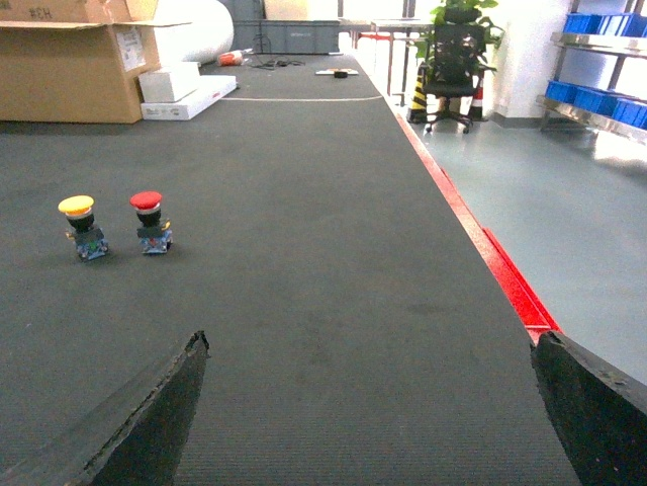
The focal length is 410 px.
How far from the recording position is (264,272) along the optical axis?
505 millimetres

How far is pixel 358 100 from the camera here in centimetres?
142.8

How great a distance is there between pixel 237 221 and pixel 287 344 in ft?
0.941

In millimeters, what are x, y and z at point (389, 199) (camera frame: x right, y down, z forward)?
(105, -91, 713)

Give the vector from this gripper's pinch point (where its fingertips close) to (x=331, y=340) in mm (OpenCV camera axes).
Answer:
(-8, 65, 302)

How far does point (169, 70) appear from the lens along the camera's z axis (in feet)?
3.848

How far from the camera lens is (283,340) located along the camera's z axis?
0.402 m

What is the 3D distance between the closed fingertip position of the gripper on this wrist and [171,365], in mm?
45

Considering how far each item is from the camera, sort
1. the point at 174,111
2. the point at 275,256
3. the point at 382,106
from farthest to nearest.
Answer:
1. the point at 382,106
2. the point at 174,111
3. the point at 275,256

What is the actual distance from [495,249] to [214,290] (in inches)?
15.14

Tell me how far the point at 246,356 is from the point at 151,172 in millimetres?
569

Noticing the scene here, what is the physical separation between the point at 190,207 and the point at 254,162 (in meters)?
0.243

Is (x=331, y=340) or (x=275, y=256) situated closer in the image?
(x=331, y=340)

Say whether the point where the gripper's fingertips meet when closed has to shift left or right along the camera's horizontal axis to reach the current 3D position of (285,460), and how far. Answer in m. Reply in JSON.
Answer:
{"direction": "left", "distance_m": 0.042}

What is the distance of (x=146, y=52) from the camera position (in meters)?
1.171

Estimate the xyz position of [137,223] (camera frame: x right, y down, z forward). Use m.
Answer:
(-0.291, -0.044, 0.615)

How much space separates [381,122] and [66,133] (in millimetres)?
841

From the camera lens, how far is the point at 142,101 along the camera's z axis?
1.152m

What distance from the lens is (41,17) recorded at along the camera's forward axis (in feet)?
3.334

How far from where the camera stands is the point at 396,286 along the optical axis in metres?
0.487

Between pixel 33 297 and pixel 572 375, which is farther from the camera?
pixel 33 297

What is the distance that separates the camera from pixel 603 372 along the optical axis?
0.271ft

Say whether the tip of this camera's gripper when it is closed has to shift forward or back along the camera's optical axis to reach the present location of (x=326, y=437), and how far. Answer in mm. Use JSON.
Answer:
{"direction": "forward", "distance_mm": 216}

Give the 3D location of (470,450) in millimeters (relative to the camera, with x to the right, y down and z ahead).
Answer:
(109, 153, 311)

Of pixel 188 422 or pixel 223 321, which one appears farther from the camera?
pixel 223 321

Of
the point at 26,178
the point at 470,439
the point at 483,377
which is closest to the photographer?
the point at 470,439

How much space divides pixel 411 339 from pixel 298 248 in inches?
8.55
